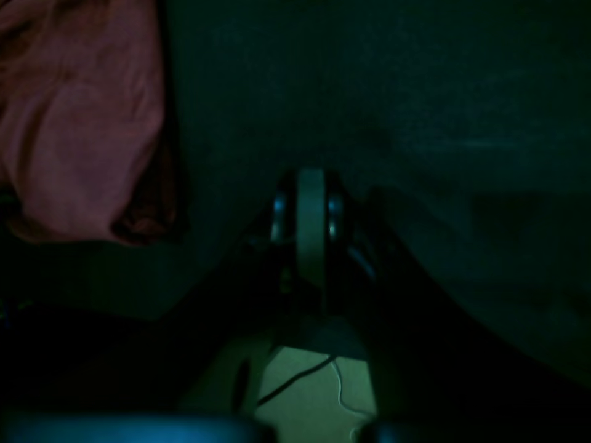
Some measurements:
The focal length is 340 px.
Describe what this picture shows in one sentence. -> A dimly lit view past a dark gripper shows a dark greenish surface with a crumpled reddish cloth at the upper left and a lighter patch crossed by thin cords at the bottom.
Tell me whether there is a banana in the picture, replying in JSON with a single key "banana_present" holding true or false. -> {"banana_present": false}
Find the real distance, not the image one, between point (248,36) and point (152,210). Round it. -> approx. 13 cm
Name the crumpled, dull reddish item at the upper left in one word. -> Cloth
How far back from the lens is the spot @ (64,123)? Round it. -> approx. 26 cm
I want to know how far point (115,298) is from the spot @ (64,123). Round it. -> approx. 15 cm
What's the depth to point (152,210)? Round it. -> approx. 24 cm
